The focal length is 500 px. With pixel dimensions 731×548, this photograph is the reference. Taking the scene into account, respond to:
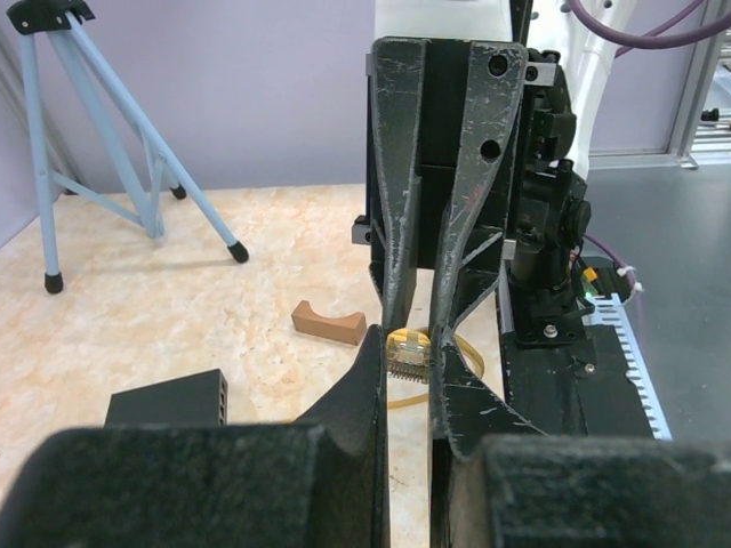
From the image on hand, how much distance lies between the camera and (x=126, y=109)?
561mm

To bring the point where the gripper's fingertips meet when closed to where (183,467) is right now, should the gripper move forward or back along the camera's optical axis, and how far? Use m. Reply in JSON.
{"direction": "back", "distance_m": 0.115}

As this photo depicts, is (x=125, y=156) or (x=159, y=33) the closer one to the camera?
(x=125, y=156)

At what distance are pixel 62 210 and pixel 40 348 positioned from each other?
1.113 ft

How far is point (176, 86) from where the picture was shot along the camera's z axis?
789 mm

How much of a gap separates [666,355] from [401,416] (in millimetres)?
460

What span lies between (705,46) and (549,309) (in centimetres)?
45.3

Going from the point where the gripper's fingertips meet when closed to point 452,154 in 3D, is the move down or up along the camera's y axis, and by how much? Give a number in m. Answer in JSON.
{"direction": "up", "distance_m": 0.067}

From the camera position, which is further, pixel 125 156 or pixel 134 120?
pixel 125 156

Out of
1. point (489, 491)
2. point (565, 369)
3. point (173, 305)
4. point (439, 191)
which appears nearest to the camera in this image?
point (489, 491)

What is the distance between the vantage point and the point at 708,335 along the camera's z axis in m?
0.453

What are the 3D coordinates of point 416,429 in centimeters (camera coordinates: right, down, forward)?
(1.1, 3.4, 10.6)

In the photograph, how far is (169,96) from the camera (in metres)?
0.801

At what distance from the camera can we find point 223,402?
471mm

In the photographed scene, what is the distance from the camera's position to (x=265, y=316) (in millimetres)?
571

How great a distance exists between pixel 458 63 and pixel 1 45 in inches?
33.89

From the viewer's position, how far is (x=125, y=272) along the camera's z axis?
2.229 ft

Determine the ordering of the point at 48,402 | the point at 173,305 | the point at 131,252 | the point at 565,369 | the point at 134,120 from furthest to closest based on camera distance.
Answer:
the point at 131,252 > the point at 173,305 > the point at 134,120 > the point at 48,402 > the point at 565,369

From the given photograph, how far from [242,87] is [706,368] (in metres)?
0.714

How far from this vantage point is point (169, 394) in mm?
470

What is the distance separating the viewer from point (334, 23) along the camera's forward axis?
69.4 cm

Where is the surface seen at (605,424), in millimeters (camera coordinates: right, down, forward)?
(203, 127, 398)

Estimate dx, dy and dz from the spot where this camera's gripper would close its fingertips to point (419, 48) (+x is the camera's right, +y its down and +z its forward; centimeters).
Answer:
(0.6, -10.6, 3.9)

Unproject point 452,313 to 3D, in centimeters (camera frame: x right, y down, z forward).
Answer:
(3.4, 1.5, 18.8)

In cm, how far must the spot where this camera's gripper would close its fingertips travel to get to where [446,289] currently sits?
2.6

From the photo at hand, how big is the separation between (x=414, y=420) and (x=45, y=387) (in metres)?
0.554

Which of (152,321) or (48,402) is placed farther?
(152,321)
